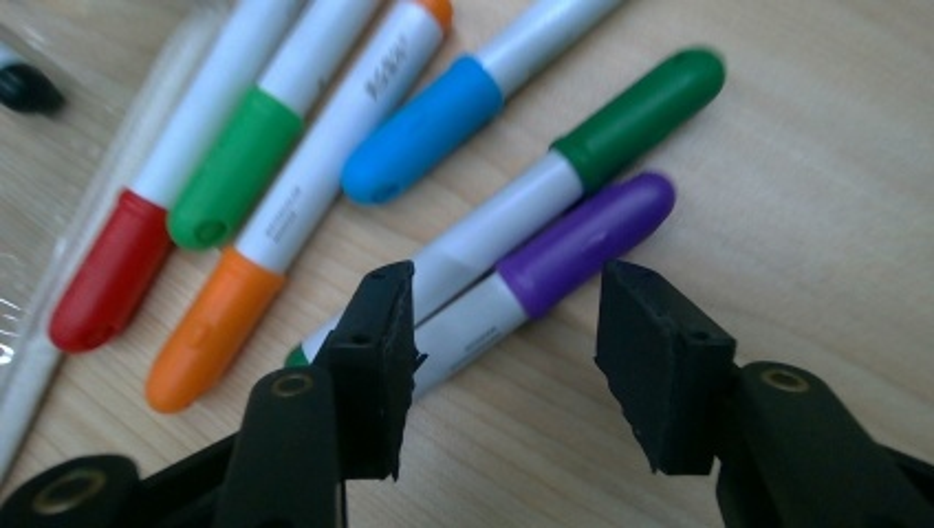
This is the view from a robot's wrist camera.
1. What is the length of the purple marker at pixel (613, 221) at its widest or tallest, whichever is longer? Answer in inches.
approximately 2.9 in
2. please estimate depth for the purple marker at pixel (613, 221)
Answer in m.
approximately 0.116 m
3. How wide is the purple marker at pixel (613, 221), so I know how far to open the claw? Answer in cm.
approximately 1.6 cm
